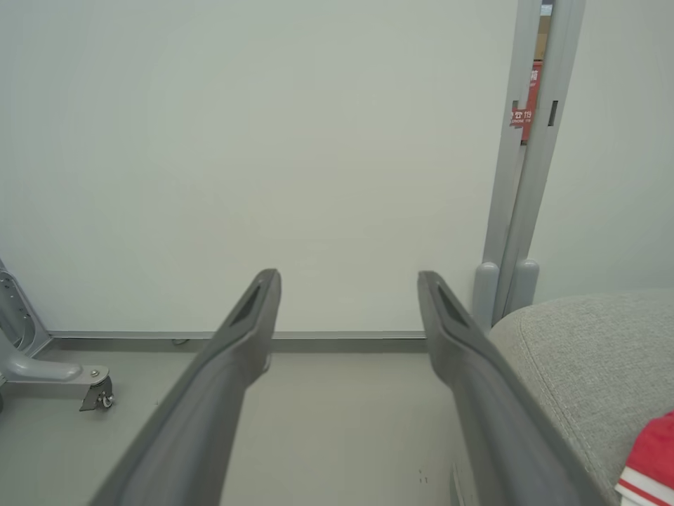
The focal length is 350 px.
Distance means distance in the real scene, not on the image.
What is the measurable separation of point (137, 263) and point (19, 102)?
31.8cm

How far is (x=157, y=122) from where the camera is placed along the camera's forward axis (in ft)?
1.752

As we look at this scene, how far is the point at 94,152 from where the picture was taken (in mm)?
564

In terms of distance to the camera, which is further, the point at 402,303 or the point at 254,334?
the point at 402,303

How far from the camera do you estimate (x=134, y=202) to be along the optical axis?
1.979ft

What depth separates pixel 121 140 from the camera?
55.1 cm

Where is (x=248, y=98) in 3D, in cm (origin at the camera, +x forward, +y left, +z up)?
(51.0, 13.2, 22.9)

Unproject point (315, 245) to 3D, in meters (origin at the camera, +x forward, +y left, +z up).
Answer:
(0.621, 0.038, 0.013)

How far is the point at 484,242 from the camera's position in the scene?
59.7cm

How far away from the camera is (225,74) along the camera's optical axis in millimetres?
495

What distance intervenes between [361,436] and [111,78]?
2.283 feet

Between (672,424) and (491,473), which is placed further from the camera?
(672,424)

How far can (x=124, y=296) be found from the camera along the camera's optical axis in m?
0.707

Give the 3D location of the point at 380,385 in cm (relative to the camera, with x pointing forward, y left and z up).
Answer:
(68.0, -8.7, -26.1)

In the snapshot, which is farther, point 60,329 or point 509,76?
point 60,329

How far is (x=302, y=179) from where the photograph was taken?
0.564 m

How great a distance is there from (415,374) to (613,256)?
419 mm

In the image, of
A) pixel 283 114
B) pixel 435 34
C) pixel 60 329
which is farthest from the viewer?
pixel 60 329

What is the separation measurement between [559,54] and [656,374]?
43.1 cm

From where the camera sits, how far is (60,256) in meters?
0.671

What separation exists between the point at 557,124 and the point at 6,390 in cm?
119.0

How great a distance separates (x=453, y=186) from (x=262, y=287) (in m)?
0.510

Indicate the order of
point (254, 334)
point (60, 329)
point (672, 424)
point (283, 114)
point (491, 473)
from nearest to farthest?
point (491, 473) → point (254, 334) → point (672, 424) → point (283, 114) → point (60, 329)
